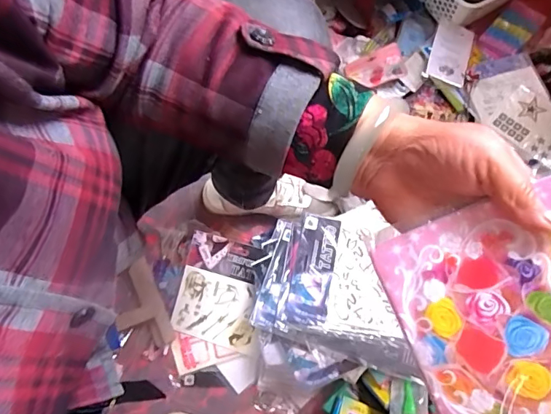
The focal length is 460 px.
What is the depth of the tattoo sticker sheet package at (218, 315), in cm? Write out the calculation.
Edge pixels: (172, 310), (255, 335)
True size ≈ 14.3 cm
Size in pixels = √((255 − 172)² + (335 − 310)²) = 87 px
Depth = focal length × true size / size in pixels = 460 × 14.3 / 87 = 75.6 cm
